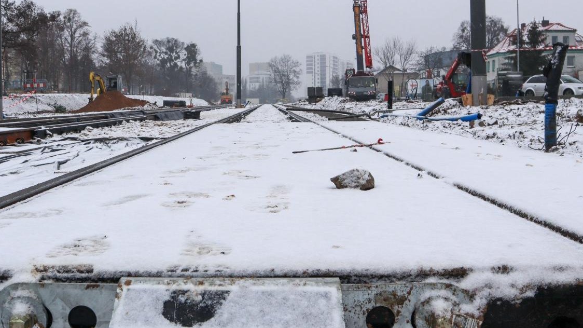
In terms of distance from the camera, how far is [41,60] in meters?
50.3

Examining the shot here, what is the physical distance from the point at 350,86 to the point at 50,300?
3436cm

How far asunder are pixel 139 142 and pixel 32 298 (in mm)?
6428

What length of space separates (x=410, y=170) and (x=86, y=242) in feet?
7.84

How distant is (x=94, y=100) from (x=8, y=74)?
94.2 feet

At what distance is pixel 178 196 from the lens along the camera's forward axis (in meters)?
2.54

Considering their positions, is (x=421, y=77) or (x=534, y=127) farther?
(x=421, y=77)

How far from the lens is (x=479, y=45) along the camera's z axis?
12.0m

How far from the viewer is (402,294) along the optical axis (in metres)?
1.33

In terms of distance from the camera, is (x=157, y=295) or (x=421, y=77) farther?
(x=421, y=77)

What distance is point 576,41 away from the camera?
6296 cm

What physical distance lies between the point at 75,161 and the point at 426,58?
68871 millimetres

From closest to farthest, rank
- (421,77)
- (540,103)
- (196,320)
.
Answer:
1. (196,320)
2. (540,103)
3. (421,77)

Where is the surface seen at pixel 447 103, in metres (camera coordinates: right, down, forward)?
(4.29, -1.70, 14.55)

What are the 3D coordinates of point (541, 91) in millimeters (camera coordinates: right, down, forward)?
(10985, -3228, 23663)

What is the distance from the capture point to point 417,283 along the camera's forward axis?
4.36 ft

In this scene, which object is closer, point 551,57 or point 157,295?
point 157,295

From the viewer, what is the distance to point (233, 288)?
1.26 metres

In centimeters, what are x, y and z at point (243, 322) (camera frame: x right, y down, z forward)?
(-11, 37, 121)

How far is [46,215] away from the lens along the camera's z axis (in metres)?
2.06

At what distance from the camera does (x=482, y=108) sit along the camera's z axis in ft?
39.0

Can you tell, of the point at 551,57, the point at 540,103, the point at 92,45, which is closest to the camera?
the point at 551,57

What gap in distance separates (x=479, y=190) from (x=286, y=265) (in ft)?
5.22
